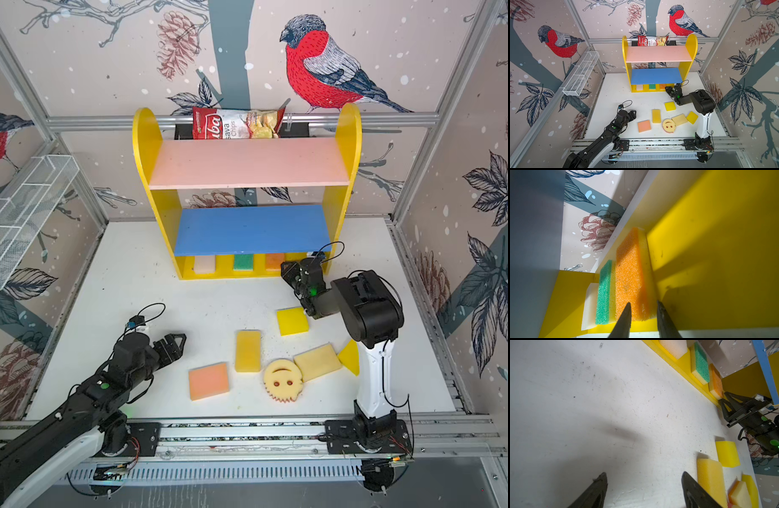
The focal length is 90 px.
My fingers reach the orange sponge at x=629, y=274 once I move 1.8 centimeters to the left, 0.6 centimeters up and 3.9 centimeters forward.
